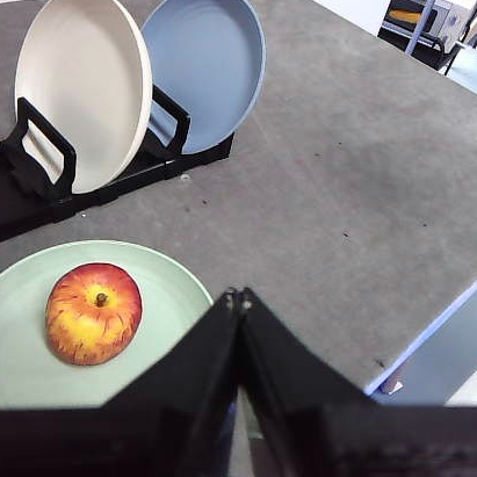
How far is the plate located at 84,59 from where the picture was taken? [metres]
0.544 m
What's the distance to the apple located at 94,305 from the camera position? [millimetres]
387 mm
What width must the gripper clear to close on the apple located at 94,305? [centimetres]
6.7 cm
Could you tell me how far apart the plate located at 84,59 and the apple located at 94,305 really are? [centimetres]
27.7 cm
